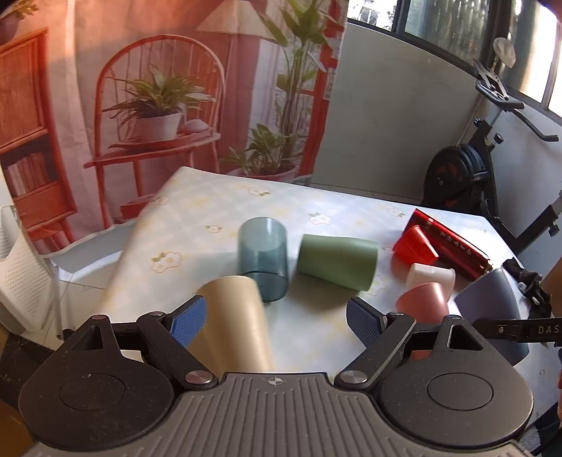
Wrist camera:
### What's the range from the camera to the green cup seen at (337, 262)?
Around 33.0 centimetres.

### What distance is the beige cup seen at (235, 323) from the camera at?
I'd say 23.4 centimetres.

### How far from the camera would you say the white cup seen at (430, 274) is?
33.1 centimetres.

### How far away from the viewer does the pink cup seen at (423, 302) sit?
The depth is 28.1 centimetres.

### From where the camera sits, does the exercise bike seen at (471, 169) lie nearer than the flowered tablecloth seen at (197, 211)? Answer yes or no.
No.

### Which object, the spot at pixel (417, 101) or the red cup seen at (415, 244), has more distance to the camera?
The spot at pixel (417, 101) is more distant.

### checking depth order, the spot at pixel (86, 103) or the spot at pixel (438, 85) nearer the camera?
The spot at pixel (86, 103), by the look of it.

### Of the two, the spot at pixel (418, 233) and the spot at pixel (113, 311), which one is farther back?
The spot at pixel (418, 233), it's more distant.

